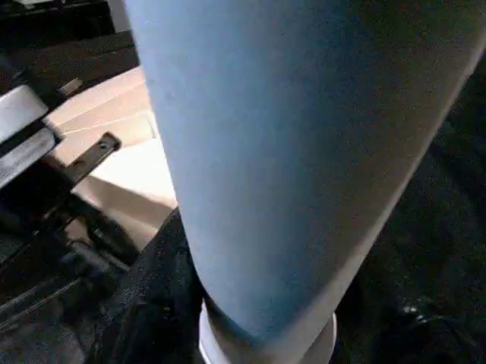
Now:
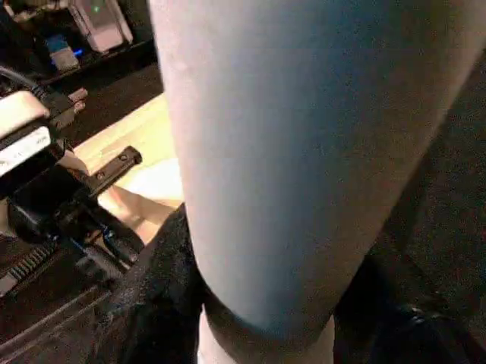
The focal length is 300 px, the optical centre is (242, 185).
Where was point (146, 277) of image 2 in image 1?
on the gripper
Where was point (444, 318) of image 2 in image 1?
on the gripper
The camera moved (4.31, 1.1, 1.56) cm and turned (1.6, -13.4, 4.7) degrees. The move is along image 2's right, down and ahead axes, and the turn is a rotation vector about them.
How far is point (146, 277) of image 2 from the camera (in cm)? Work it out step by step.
In image 1: it moves with the camera, so can't triangulate
Estimated depth ≈ 6.9 cm
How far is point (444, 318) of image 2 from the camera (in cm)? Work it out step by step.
In image 1: it moves with the camera, so can't triangulate
Estimated depth ≈ 6.0 cm
